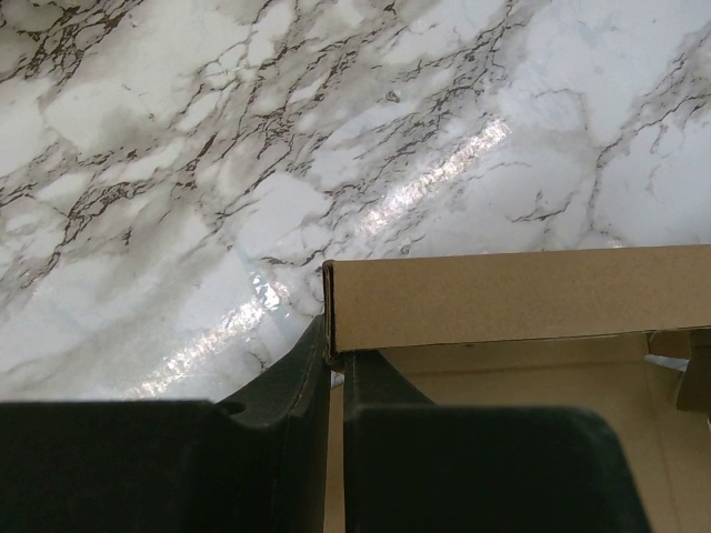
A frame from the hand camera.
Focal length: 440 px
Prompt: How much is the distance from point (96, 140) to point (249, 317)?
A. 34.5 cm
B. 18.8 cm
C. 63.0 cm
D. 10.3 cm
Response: D

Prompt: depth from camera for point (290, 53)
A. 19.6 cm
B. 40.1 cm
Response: A

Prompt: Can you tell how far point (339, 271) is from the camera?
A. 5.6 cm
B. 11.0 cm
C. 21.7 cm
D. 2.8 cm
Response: B

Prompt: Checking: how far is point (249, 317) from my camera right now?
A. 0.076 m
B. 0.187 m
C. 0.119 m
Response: B

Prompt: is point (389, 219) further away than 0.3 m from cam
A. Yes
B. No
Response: B

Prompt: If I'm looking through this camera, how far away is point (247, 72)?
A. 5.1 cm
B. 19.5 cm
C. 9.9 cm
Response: B

